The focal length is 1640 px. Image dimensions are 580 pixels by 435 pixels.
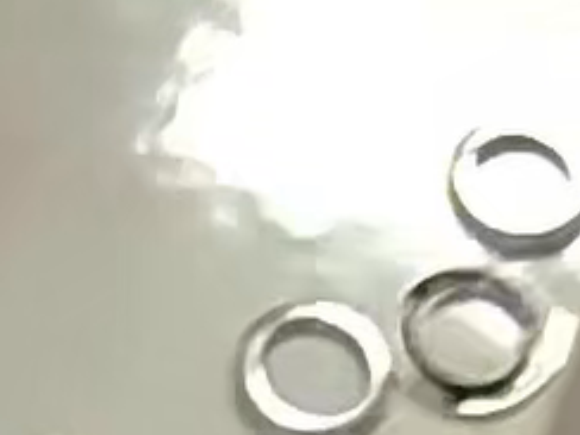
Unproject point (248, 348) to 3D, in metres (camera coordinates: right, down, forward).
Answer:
(-0.017, 0.053, 0.663)

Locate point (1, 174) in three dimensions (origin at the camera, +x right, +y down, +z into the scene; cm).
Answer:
(-13.9, -2.0, 78.0)

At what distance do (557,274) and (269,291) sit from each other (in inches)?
6.31

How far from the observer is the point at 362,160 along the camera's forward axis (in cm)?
78.6

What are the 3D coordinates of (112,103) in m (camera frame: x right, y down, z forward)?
(-0.085, -0.055, 0.783)

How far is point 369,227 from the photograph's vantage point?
793 mm

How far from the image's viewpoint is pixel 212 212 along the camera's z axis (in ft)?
2.59

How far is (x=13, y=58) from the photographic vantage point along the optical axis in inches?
30.87

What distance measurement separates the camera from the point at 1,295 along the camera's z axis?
0.78m

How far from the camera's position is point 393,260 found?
0.80m

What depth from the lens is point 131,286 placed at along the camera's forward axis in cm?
79.0

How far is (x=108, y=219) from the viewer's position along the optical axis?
2.583ft

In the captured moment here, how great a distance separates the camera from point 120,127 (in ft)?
2.57
